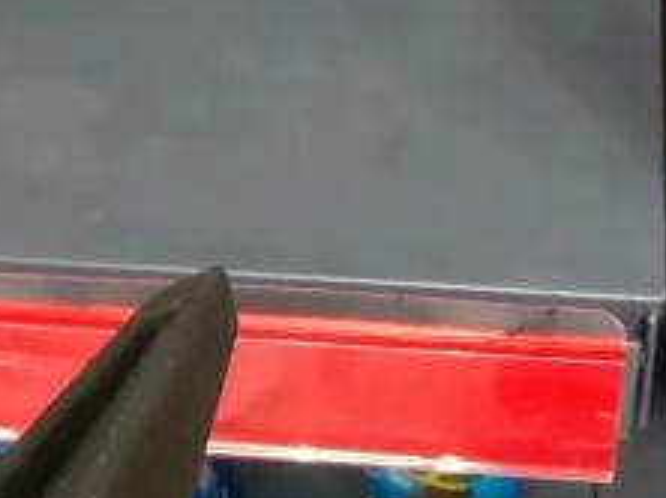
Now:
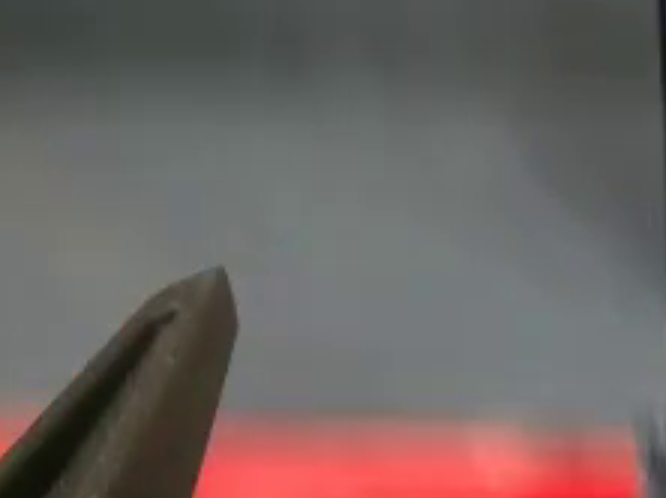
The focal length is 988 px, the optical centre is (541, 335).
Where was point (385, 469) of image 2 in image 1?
[351, 363]
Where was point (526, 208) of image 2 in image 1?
[507, 91]
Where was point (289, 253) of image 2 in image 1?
[249, 130]
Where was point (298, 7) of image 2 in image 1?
out of view
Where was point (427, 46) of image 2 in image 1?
out of view
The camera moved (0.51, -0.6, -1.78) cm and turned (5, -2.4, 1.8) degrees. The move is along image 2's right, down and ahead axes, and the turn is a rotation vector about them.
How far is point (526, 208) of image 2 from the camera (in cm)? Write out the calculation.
Same point in image 1: (507, 91)
Lens distortion: small
Without the rotation = (507, 91) rotated by (-5, 2.4, -1.8) degrees = (542, 181)
Disparity in y = 181 - 208 = -27 px
Pixels from centre = 181 - 335 = -154 px
Depth = (focal length * move down - pixels from centre * move ahead) / disparity = (988 * (-0.6) - (-154) * (-1.78)) / (-27) = (-592.8 - 274.12) / (-27) = -866.92 / (-27) = 32.1 cm
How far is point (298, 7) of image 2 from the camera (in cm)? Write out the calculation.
Same point in image 1: out of view, so can't triangulate
Depth: about 40.0 cm
